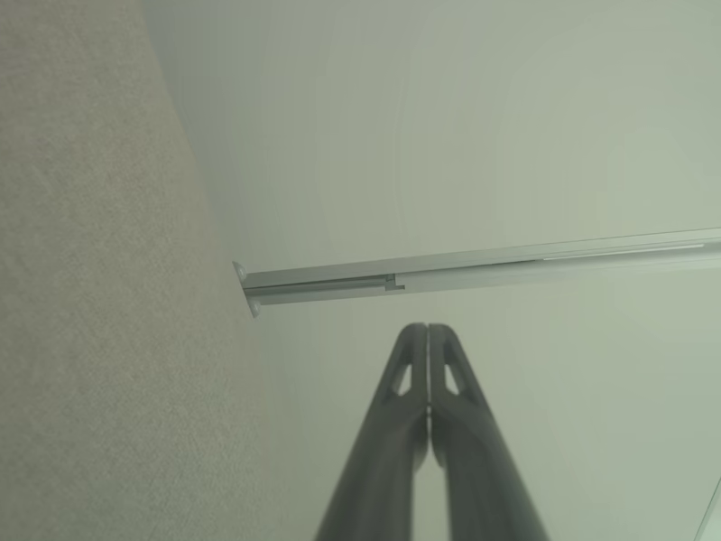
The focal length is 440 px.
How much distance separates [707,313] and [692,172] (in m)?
0.28

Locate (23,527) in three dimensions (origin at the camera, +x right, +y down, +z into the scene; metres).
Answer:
(-0.125, 0.095, 0.172)

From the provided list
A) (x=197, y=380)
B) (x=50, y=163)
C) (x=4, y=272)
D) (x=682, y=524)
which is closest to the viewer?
(x=4, y=272)

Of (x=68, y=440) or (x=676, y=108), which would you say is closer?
(x=68, y=440)

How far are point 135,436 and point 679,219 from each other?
0.79 metres

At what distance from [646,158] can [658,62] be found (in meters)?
0.13

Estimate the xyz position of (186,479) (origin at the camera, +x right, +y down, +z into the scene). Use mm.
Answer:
(-106, 128, 279)

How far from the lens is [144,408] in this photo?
0.832 feet

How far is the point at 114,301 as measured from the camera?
246 millimetres

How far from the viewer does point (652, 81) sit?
57.8 centimetres

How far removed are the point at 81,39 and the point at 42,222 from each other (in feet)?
0.36

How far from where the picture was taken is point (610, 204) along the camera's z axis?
66.6 centimetres

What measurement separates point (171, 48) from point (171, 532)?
22.42 inches

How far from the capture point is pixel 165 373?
0.914ft

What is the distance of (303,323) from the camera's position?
0.82 metres

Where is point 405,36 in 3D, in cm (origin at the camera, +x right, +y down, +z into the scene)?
(6.0, -29.8, 58.3)

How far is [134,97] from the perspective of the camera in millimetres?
297

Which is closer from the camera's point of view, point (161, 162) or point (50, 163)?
point (50, 163)

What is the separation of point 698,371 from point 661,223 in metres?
0.35

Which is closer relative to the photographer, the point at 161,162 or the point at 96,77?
the point at 96,77

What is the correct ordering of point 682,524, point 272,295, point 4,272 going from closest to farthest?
point 4,272
point 272,295
point 682,524

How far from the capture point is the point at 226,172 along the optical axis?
68.6 cm

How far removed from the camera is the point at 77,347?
8.51 inches
